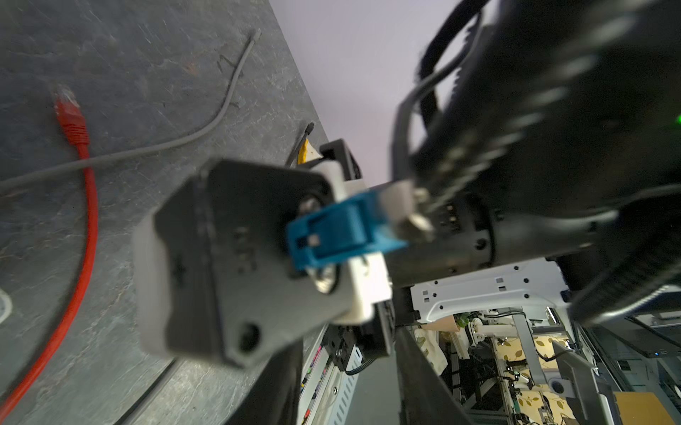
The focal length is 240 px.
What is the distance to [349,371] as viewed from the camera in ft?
1.386

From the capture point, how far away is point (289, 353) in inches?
2.88

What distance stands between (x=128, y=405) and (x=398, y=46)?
68.9 cm

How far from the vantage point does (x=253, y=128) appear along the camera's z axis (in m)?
0.387

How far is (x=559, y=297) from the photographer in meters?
0.300

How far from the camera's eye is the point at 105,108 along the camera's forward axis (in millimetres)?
224

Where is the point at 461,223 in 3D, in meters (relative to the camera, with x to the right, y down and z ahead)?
(0.057, 0.006, 0.117)

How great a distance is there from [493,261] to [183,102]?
0.355 metres

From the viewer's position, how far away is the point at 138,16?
0.275 meters

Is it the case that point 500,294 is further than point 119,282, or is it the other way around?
point 500,294

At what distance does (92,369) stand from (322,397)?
283mm

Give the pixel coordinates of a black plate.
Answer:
[235,258]

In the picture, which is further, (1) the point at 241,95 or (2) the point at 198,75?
(1) the point at 241,95

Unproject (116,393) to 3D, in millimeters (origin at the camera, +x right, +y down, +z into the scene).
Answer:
(-173, 131, 181)

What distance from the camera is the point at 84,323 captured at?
177mm

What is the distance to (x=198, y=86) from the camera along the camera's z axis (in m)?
0.319

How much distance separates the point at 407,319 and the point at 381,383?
221 mm
